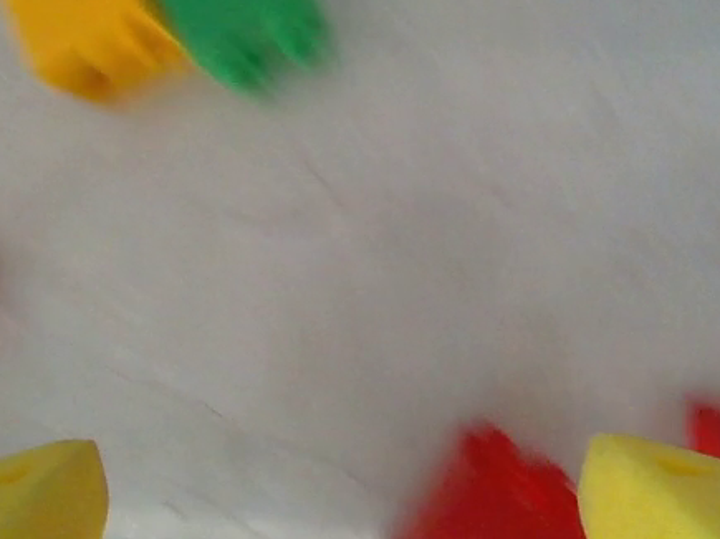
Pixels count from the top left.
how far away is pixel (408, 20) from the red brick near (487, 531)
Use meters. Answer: It's about 0.125 m.
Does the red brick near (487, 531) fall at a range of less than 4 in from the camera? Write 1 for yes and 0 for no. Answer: 0
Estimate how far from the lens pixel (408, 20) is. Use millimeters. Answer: Estimated at 165 mm.
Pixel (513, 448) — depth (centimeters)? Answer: Looks like 16.3 cm.
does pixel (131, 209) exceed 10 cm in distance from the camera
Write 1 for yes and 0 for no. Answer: 1
